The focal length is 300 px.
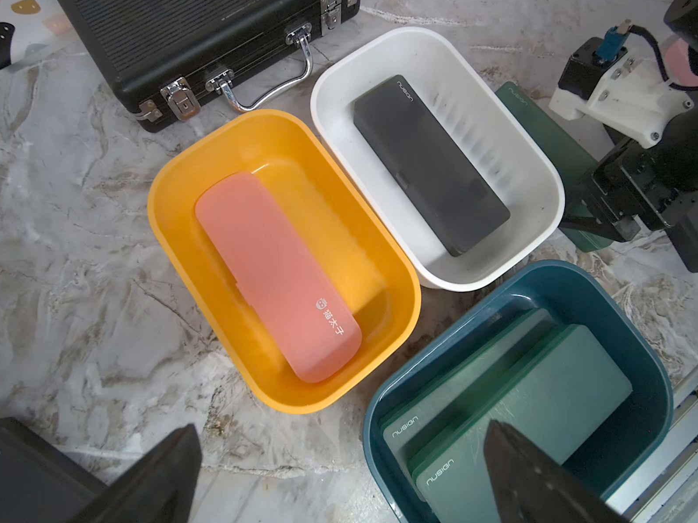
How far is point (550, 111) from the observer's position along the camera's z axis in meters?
0.379

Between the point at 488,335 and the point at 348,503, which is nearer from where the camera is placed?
the point at 348,503

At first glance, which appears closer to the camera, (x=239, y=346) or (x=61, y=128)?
(x=239, y=346)

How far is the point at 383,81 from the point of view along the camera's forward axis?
13.55 inches

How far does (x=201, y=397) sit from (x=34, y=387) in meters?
0.161

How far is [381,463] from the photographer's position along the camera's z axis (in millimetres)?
241

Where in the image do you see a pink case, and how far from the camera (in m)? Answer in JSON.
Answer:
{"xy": [272, 282], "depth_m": 0.286}

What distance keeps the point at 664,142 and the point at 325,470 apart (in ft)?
1.261

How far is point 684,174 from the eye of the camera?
23.2 cm

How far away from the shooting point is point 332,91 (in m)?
0.309

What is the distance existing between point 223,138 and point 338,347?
213mm

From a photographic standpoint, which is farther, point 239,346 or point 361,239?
point 361,239

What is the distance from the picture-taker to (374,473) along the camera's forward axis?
0.717ft

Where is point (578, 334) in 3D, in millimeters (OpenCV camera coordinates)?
(202, 61, 262)

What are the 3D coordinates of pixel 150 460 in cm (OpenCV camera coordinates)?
(-5.1, 4.8, 7.4)

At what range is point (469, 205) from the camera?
31.3 centimetres

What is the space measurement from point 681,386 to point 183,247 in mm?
526

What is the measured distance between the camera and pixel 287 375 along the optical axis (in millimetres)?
274
